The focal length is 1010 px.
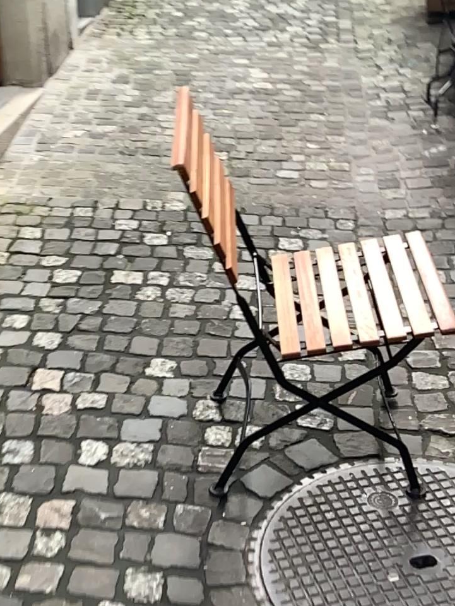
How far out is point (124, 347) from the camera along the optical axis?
2.87m

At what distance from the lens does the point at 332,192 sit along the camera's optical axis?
3970 mm

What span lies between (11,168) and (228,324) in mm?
1546

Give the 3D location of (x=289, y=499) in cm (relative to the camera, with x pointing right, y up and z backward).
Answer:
(14, -45, -233)

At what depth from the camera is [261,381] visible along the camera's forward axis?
8.83 ft

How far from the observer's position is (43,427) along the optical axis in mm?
2525

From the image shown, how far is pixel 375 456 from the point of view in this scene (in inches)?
96.5

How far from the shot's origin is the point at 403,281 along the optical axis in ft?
7.45

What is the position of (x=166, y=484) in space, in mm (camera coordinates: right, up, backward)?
(-142, -426, -2358)

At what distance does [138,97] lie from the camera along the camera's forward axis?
4852 millimetres

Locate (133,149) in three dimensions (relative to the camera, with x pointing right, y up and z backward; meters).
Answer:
(-0.40, 0.66, -4.30)

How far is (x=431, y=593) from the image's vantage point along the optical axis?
2.07m

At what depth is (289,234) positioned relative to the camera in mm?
3657
